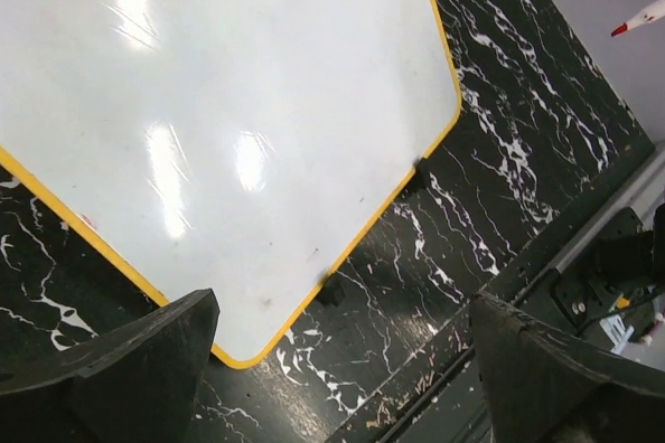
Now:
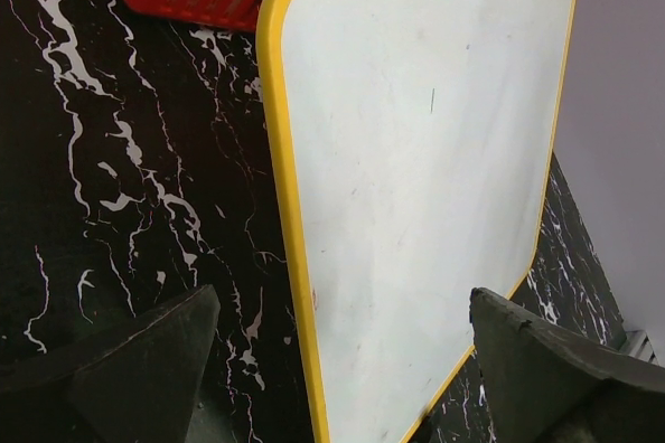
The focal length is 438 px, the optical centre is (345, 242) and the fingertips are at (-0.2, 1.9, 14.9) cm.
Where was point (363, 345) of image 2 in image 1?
[181, 241]
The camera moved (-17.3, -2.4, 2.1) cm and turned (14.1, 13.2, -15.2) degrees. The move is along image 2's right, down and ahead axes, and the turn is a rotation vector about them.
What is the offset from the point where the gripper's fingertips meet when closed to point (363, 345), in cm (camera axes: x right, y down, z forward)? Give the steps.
In image 1: (181, 241)
Lens distortion: small
Corrected for the turn = (181, 241) rotated by (-14.1, -13.2, 15.2) degrees = (41, 292)
Parallax in x = 41 - 363 = -322 px
Pixels from centre = 41 - 345 = -304 px
Depth = (focal length * move right - pixels from centre * move ahead) / parallax = (438 * (-17.3) - (-304) * 2.1) / (-322) = (-7577.4 - (-638.4)) / (-322) = -6939 / (-322) = 21.5 cm
Right of the camera = (x - centre x) * depth / focal length = (363 - 345) * 21.5 / 438 = 0.9 cm
Down from the camera = (y - centre y) * depth / focal length = (345 - 242) * 21.5 / 438 = 5.1 cm
From the fingertips = (right, down, depth) - fingertips = (0.9, 5.1, 21.5) - (-0.2, 1.9, 14.9) = (1.1, 3.2, 6.6) cm
Between the fingers? no
